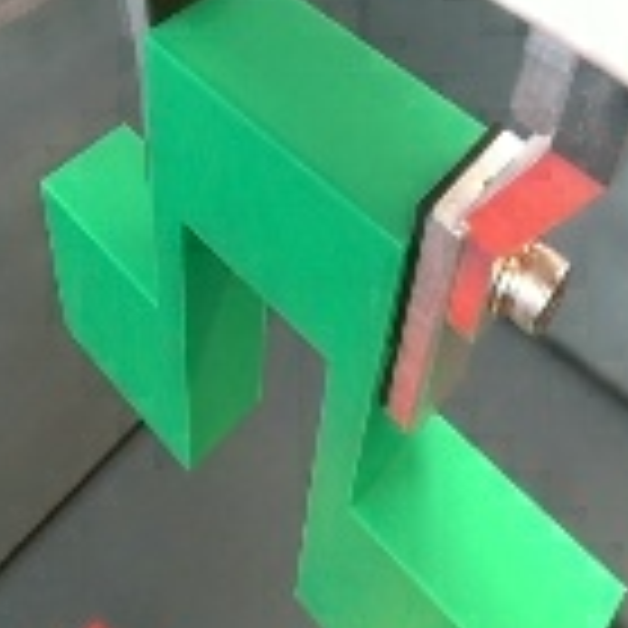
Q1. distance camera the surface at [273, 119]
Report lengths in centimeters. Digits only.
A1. 13.0

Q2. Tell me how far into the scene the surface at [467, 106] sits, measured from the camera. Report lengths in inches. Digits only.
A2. 22.9

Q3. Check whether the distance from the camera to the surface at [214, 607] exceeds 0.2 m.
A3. Yes.

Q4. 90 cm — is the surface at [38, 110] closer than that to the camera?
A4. Yes.

